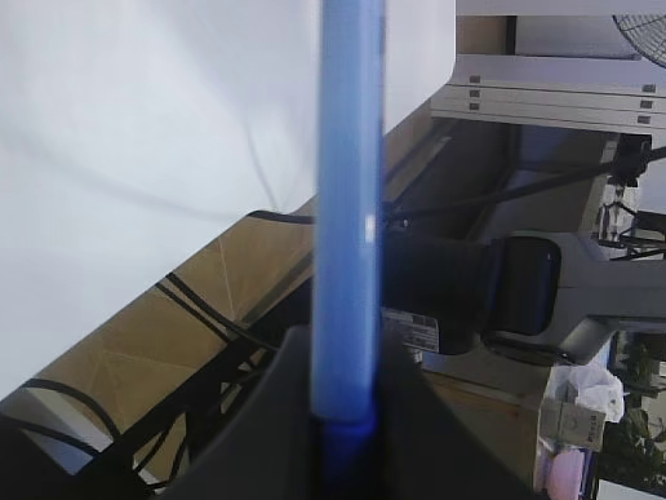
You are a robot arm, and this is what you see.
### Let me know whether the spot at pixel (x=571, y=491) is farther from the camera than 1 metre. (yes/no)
yes

